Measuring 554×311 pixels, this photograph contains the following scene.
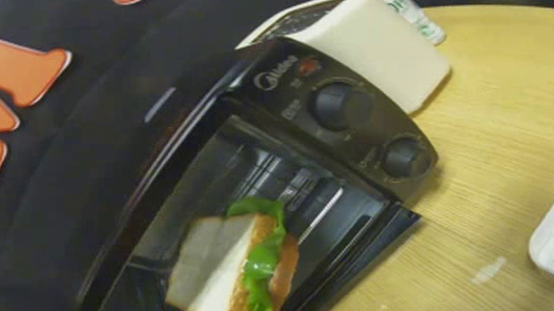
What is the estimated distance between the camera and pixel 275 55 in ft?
0.60

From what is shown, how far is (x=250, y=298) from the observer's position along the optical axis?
0.21 meters

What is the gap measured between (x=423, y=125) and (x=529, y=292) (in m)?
0.20

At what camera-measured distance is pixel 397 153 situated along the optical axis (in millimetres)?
226

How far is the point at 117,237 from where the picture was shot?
185mm

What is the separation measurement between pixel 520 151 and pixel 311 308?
8.91 inches

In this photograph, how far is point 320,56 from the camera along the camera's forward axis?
0.620ft

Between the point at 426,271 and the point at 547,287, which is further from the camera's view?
the point at 426,271

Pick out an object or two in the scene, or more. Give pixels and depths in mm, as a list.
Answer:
- sandwich (234, 267): 221 mm
- wooden table (540, 115): 219 mm

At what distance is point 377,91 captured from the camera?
0.677 ft

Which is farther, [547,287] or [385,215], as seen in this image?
[385,215]

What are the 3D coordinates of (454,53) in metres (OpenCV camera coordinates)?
(0.192, -0.143, 0.332)

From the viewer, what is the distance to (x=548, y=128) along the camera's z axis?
0.21 m

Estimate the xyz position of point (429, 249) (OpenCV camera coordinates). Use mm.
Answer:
(117, 77, 234)

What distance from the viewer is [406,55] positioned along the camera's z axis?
30.4 centimetres

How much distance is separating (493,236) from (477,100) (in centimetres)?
15.1
